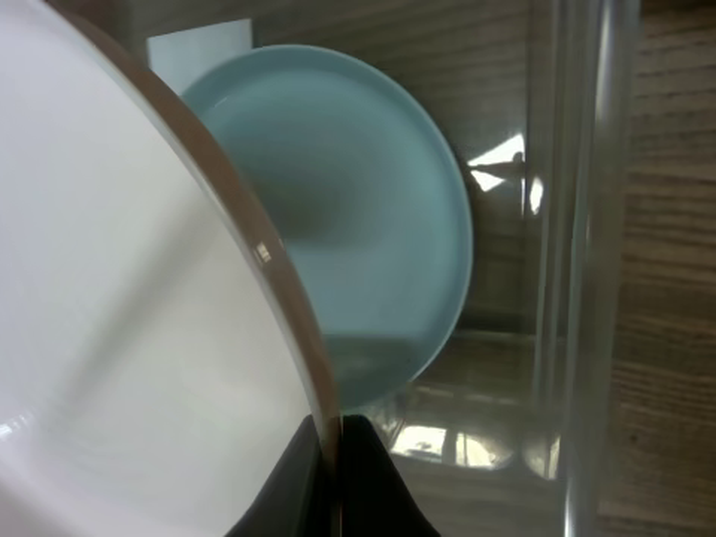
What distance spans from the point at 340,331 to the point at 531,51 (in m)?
0.173

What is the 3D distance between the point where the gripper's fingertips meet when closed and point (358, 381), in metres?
0.190

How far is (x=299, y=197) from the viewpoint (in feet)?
0.910

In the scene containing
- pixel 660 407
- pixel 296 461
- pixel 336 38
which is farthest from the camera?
pixel 336 38

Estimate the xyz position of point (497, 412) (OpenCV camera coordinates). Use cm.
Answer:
(7.4, 7.6, 26.1)

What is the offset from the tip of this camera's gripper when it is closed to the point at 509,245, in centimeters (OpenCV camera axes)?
(8.1, -4.6, 15.0)

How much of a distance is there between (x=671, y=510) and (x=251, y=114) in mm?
299

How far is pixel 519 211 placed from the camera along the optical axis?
241 mm

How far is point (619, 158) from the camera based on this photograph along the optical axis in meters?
0.223

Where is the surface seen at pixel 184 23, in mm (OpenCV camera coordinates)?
(-106, -150, 288)

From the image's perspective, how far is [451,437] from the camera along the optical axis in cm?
27.3

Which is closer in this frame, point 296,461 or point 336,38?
point 296,461

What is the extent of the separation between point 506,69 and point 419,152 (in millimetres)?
55

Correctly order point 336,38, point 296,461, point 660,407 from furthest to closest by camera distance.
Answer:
point 336,38, point 660,407, point 296,461

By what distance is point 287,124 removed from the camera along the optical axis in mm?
272

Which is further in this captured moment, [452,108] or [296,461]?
[452,108]

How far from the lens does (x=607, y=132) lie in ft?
0.729

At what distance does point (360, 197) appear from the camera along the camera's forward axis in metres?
0.265

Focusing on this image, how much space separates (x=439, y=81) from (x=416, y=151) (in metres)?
0.036

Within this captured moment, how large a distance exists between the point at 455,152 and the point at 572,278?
83mm

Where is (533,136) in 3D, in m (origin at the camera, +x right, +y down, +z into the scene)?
(0.083, -0.063, 0.233)

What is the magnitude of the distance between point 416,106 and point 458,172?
0.039 metres

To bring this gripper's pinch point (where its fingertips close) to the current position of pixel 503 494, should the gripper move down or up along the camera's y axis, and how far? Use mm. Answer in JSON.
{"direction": "down", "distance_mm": 89}

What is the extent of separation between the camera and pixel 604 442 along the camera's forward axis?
0.804 ft

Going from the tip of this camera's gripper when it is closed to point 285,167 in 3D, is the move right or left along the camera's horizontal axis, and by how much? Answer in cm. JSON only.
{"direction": "left", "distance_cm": 3.6}

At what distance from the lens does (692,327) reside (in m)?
0.224
